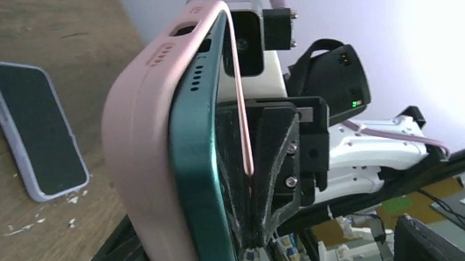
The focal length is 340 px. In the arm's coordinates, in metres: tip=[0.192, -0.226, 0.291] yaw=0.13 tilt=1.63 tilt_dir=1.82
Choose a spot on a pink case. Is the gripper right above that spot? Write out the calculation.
Pink case: at (135, 127)
Where the gripper would land: below the picture
Offset right in the picture ≈ -0.048 m
Offset up in the picture ≈ -0.023 m, after correcting for the viewing angle (in raw pixels, the point is above the landing spot)
Picture right, in the arm's axes = (cos(yaw), sin(yaw)) = (cos(0.13), sin(0.13)) = (0.992, 0.130)
Picture up, in the arm's axes = (-sin(yaw), cos(yaw)) = (-0.130, 0.992)
Move = offset right × picture right + offset up × picture up = -0.048 × (0.992, 0.130) + (-0.023) × (-0.130, 0.992) = (-0.045, -0.029) m
Goal = tip + move = (0.192, -0.226) + (-0.045, -0.029) = (0.147, -0.255) m
Length of the move = √((-0.045)² + (-0.029)²) = 0.054 m
Lined up (within 0.02 m)? 0.054 ≥ 0.02, so no
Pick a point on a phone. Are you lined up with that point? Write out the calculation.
Phone: at (41, 140)
Where the gripper would land: below the picture
Offset right in the picture ≈ -0.045 m
Offset up in the picture ≈ 0.259 m
Picture right, in the arm's axes = (cos(yaw), sin(yaw)) = (cos(0.13), sin(0.13)) = (0.992, 0.130)
Picture up, in the arm's axes = (-sin(yaw), cos(yaw)) = (-0.130, 0.992)
Move = offset right × picture right + offset up × picture up = -0.045 × (0.992, 0.130) + 0.259 × (-0.130, 0.992) = (-0.078, 0.251) m
Goal = tip + move = (0.192, -0.226) + (-0.078, 0.251) = (0.114, 0.025) m
Length of the move = √((-0.078)² + 0.251²) = 0.263 m
Lined up (within 0.02 m)? 0.263 ≥ 0.02, so no
